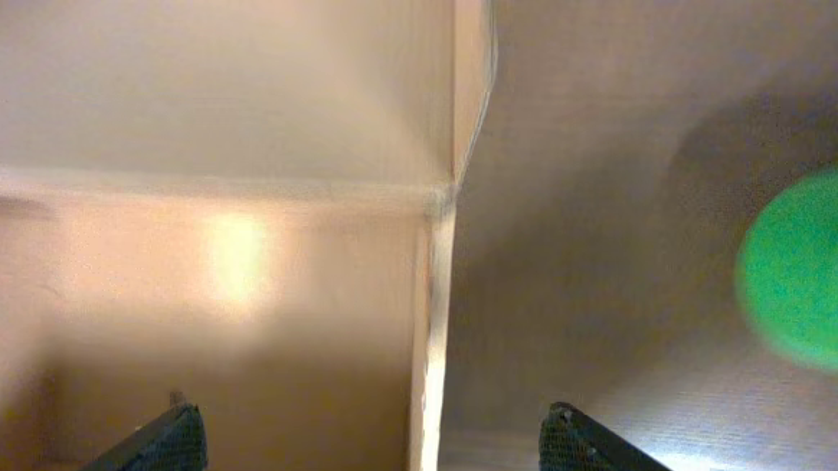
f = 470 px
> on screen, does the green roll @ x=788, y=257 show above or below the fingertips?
The green roll @ x=788, y=257 appears above the fingertips in the photo.
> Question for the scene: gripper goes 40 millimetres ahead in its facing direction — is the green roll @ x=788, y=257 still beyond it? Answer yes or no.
yes
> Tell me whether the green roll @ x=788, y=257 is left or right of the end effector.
It's right for the green roll @ x=788, y=257.
